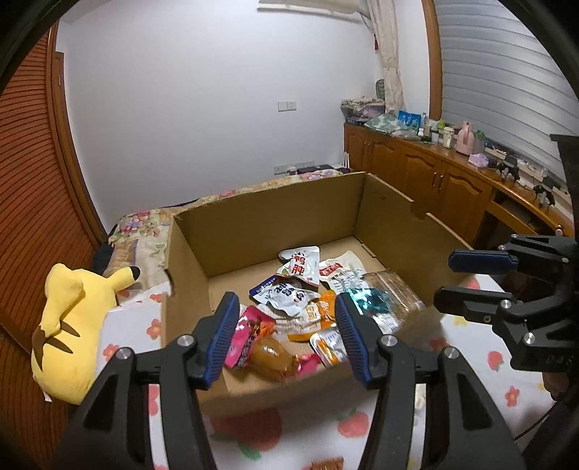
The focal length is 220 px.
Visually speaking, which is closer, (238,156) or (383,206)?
(383,206)

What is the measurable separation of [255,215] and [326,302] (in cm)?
15.5

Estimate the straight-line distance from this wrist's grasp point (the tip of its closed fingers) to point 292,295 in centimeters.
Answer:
15.0

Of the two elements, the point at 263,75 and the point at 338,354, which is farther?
the point at 263,75

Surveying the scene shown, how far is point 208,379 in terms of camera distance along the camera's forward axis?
0.209 ft

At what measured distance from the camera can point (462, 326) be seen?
0.23 m

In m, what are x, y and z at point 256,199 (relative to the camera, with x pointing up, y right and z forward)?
(0.056, -0.044, 0.300)

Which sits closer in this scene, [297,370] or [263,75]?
[297,370]

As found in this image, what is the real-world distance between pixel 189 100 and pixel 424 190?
1909mm

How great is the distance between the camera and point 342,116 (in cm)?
192.2

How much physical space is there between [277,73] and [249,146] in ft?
2.35

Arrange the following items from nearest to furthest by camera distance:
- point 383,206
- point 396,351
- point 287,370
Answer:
point 396,351 → point 287,370 → point 383,206

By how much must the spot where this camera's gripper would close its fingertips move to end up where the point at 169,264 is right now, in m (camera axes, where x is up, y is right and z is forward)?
(0.011, -0.118, 0.067)

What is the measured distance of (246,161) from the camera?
6.232 feet

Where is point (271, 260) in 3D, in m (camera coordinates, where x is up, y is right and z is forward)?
(-0.033, -0.028, 0.368)

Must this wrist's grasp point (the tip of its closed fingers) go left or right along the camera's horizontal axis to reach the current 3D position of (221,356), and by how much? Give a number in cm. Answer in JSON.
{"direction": "left", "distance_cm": 2.8}

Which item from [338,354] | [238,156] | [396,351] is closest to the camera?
[396,351]

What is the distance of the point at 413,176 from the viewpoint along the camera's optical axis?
4.528 feet

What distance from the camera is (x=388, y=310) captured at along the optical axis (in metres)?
0.25

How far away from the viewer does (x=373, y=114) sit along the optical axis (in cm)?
166.5

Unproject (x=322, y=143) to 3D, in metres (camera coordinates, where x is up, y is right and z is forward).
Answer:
(0.953, 0.340, 2.041)

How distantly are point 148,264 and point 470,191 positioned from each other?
5.478 ft

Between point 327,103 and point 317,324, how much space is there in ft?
6.91

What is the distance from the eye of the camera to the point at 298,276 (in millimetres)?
319

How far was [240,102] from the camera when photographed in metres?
1.57

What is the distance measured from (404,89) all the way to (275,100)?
120.0 cm

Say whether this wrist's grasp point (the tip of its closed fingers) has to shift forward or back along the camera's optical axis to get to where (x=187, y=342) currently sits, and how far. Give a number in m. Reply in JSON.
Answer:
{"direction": "back", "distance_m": 0.058}
